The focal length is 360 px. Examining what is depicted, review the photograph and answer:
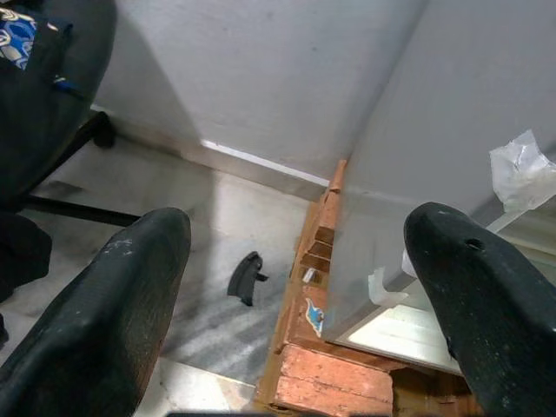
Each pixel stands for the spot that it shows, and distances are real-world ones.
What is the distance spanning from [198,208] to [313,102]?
0.388 metres

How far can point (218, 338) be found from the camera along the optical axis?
756 mm

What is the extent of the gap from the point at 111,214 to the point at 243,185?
33.3 centimetres

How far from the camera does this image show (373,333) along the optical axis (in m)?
0.555

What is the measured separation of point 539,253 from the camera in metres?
0.386

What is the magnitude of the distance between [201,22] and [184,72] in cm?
12.5

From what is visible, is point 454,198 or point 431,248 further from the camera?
point 454,198

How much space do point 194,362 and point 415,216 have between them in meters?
0.733

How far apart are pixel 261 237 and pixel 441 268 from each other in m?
0.810

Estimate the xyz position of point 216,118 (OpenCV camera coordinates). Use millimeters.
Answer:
(-147, -211, 827)

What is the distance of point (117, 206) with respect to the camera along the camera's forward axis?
2.804 feet

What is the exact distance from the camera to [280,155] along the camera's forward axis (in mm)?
873

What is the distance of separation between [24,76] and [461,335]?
1.535 ft

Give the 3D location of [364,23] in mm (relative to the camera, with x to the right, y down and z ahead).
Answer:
(141, -306, 580)

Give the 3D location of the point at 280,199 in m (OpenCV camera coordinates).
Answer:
(0.002, -0.024, 0.946)

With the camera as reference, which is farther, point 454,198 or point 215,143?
point 215,143

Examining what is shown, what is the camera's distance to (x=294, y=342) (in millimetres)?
637

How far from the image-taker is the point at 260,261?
2.794 feet

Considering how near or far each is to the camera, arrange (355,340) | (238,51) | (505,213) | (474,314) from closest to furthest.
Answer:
(474,314) < (505,213) < (355,340) < (238,51)

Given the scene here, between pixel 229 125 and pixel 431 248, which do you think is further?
pixel 229 125

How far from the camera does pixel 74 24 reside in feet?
1.548

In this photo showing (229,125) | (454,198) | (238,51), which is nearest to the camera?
(454,198)

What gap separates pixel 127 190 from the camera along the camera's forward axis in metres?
0.878
